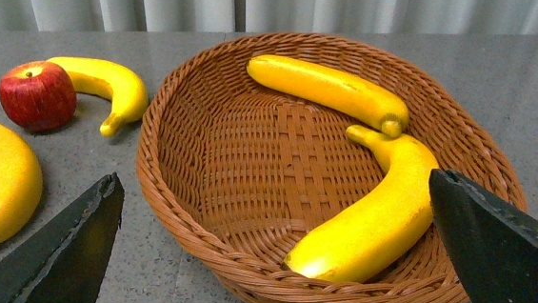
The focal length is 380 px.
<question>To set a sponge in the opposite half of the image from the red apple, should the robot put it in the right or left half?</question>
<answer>right</answer>
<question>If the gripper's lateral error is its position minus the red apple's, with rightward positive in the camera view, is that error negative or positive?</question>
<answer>positive</answer>
